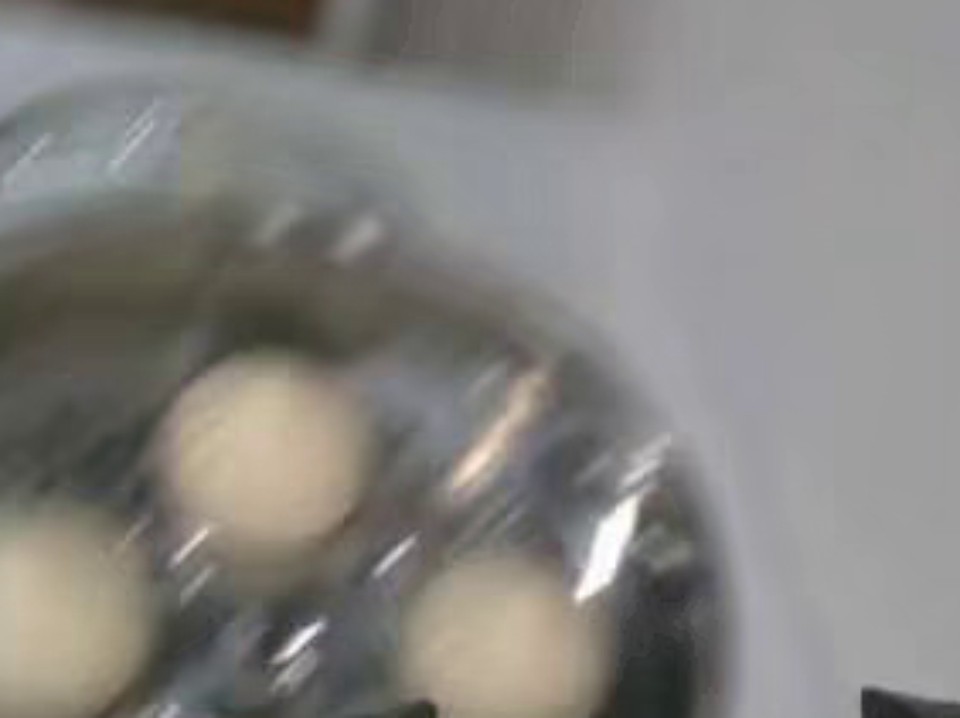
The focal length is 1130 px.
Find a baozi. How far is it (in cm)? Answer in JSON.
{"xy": [267, 447], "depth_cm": 39.9}
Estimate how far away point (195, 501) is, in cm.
40.0
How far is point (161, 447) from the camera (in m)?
0.435
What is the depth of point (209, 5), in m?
1.893
